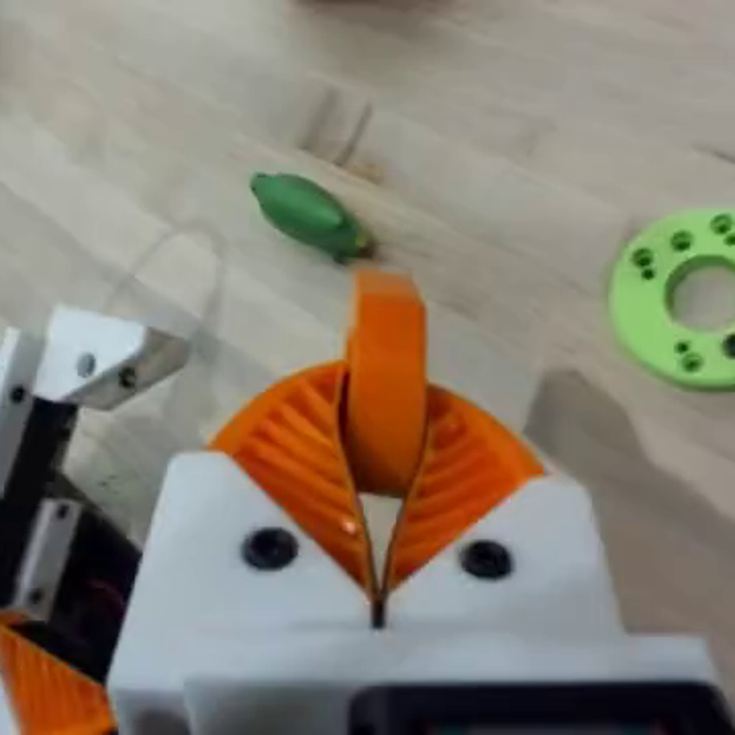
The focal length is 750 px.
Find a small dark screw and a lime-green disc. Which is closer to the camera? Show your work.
Small dark screw: pixel (484, 558), depth: about 14.1 cm
Lime-green disc: pixel (725, 358), depth: about 34.0 cm
Compare the depths: 14.1 < 34.0
Closer: small dark screw
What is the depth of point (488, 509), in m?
0.157
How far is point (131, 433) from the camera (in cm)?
52.2
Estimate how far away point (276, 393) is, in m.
0.178
